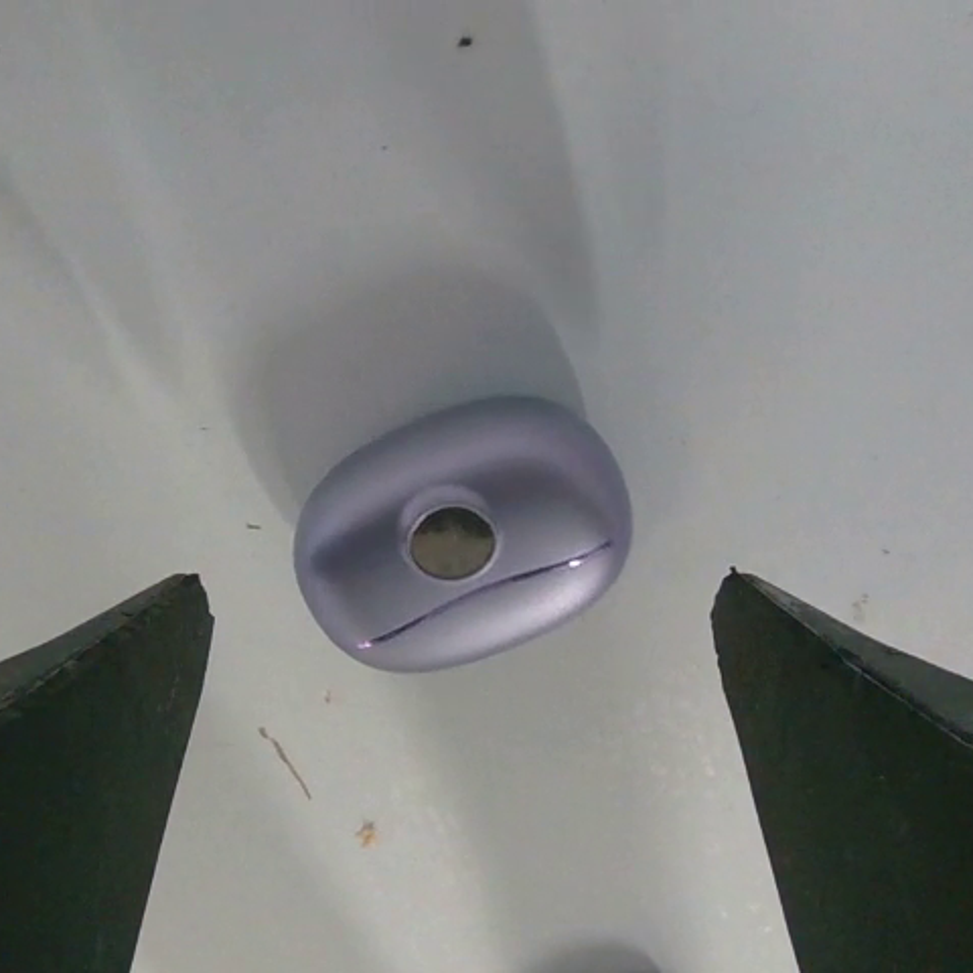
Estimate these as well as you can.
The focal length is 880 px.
jaw tip to the grey-purple oval charging case at (507,461) distance: 0.025 m
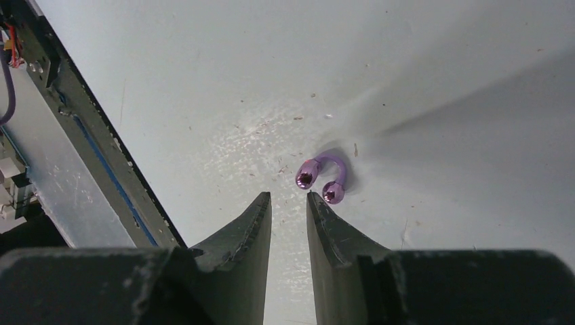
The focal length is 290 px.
jaw tip to the glossy pale purple earbud at (306,176) distance: 0.021 m
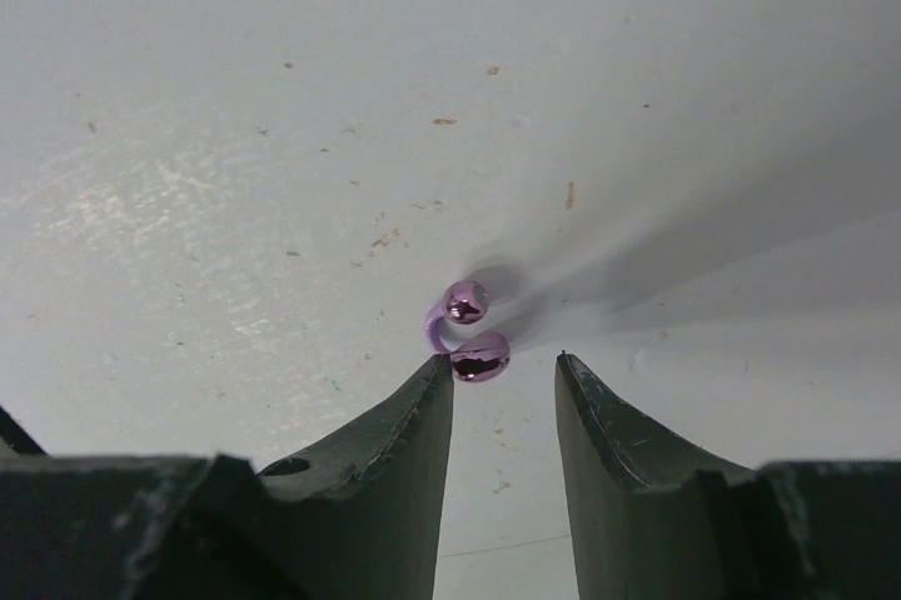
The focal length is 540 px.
jaw tip to the glossy pale purple earbud at (479,356) distance: 0.016 m
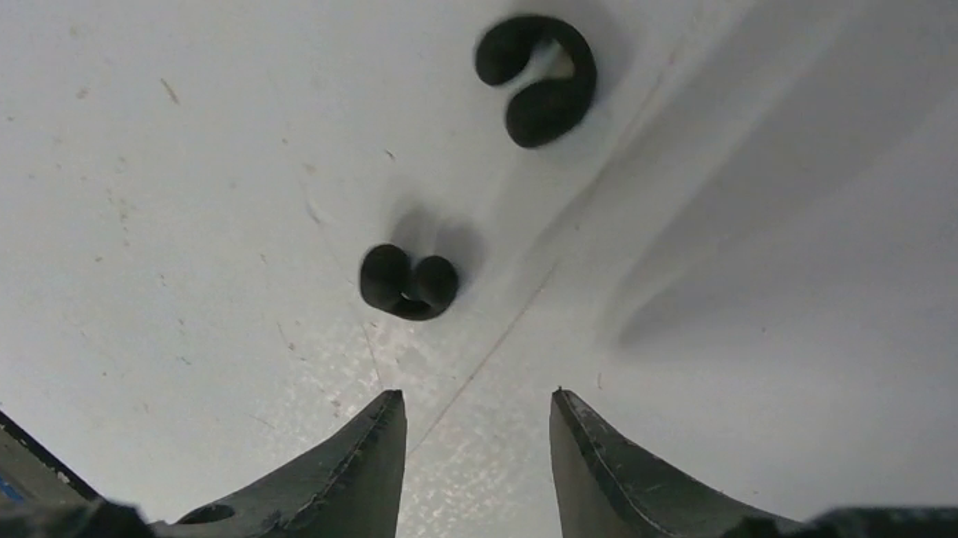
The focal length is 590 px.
jaw tip to the black earbud at (408,292) distance: 0.036 m
